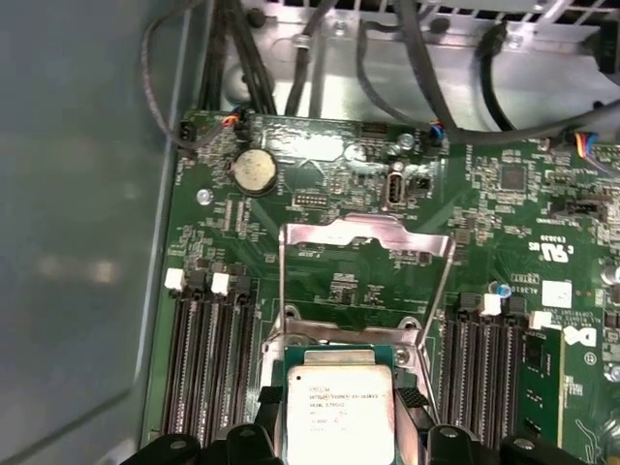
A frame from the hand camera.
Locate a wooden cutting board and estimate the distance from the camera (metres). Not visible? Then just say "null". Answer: null
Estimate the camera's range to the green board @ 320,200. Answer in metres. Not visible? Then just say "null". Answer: around 0.183 m
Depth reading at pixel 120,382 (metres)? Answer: around 0.158 m
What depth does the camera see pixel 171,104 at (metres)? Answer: around 0.180 m
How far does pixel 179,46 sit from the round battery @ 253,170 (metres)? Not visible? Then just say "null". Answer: around 0.070 m
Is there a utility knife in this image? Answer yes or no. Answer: no
